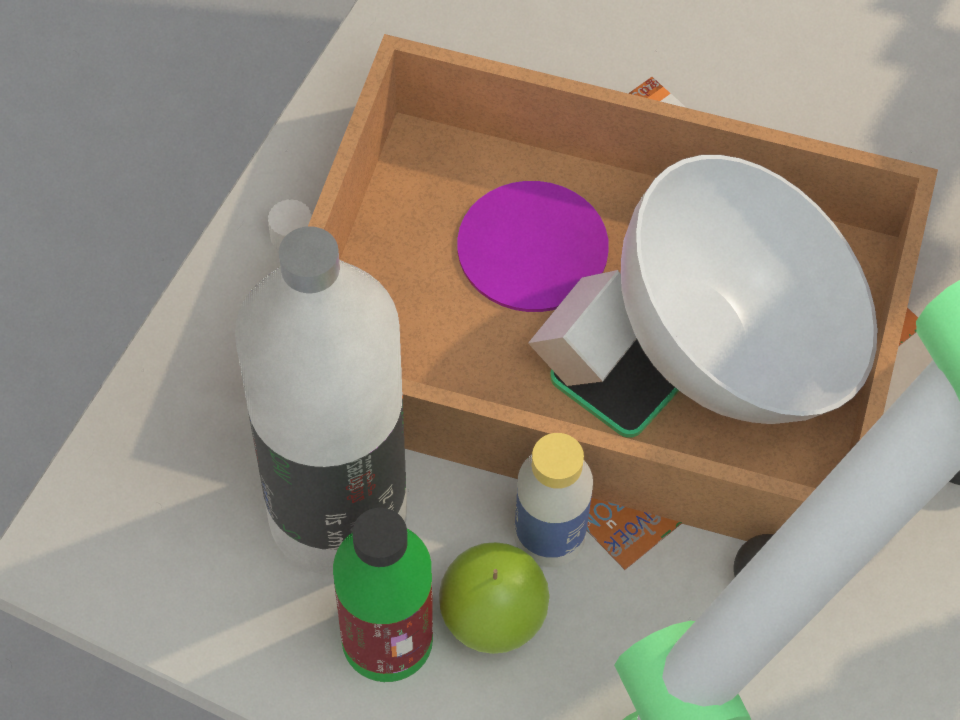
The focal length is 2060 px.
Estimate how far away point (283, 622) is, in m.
1.27
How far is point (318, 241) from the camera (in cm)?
103.8
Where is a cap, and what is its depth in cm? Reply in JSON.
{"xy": [287, 219], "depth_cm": 138.6}
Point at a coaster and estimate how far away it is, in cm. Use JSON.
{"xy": [531, 244], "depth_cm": 139.7}
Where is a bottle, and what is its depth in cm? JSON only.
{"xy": [553, 501], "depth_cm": 121.4}
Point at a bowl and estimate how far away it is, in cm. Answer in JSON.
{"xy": [746, 293], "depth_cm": 136.2}
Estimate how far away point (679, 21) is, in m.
1.50
